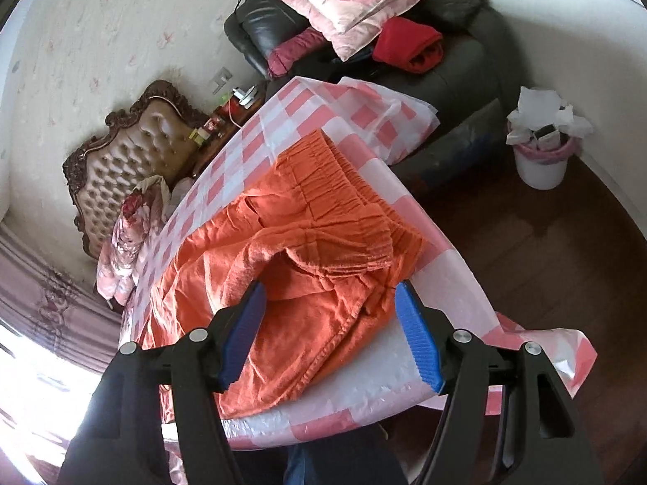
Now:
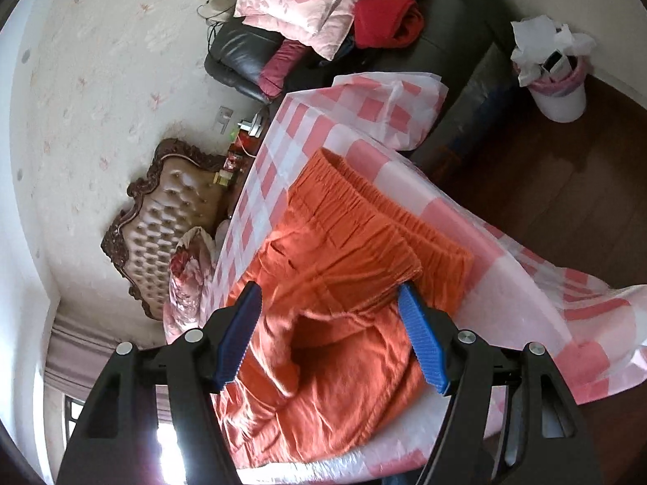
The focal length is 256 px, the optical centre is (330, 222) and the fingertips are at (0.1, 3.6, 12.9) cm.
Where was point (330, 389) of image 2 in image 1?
[270, 341]
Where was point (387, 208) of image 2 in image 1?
[365, 192]
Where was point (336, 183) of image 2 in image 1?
[329, 163]
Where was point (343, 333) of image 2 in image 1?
[301, 292]
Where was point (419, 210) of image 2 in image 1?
[392, 199]
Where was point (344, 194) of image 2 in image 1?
[332, 174]
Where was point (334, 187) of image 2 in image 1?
[326, 166]
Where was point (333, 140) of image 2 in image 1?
[330, 128]
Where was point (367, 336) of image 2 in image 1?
[320, 293]
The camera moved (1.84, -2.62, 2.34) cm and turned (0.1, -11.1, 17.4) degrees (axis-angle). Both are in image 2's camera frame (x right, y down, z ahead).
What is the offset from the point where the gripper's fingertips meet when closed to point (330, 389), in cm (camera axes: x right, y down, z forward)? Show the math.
Same point in image 1: (270, 341)
Lens distortion: too large to triangulate
Depth: about 16.1 cm
Right of the camera: about 0.0 cm
Down from the camera: about 12.4 cm
Offset = (right, down, depth) - fingertips = (0.0, 12.4, 16.1) - (0.1, 3.6, 12.9) = (-0.1, 8.8, 3.2) cm
If I closed now, would that point be between the fingertips? no
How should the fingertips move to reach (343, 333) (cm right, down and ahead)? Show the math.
Same point in image 1: (301, 292)
Lens distortion: too large to triangulate
Depth: about 16.4 cm
Right of the camera: about 0.9 cm
Down from the camera: about 7.7 cm
Offset = (right, down, depth) - fingertips = (0.9, 7.7, 16.4) - (0.1, 3.6, 12.9) = (0.8, 4.1, 3.5) cm
If I closed now, would that point be between the fingertips? no
